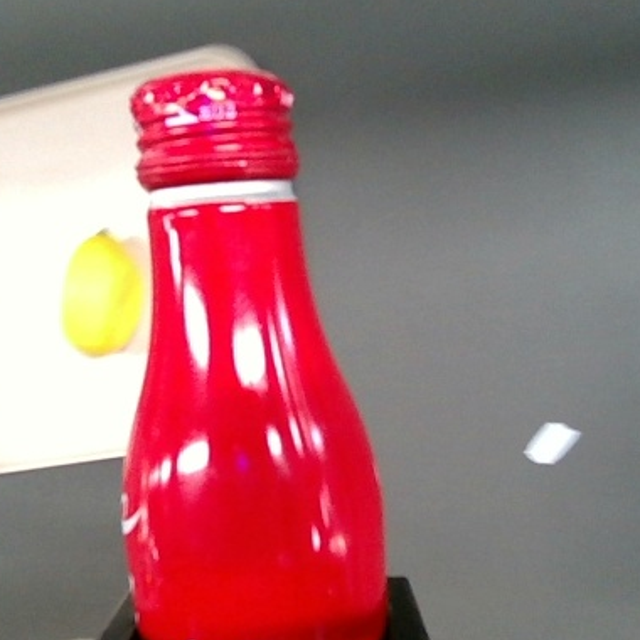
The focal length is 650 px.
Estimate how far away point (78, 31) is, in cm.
43.8
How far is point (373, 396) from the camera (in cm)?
46.2
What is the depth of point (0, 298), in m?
0.474
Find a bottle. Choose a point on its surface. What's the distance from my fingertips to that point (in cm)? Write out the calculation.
Where the fingertips would meet: at (264, 608), depth ≈ 15.5 cm
Bottle: at (251, 485), depth ≈ 10.4 cm
Forward = object depth - fingertip depth = 10.4 - 15.5 = -5.1 cm
Right of the fingertips ≈ 0.1 cm
Down from the fingertips ≈ -3.7 cm
Straight-line distance = √(forward² + right² + down²) = √((-5.1)² + 0.1² + (-3.7)²) = 6.3 cm
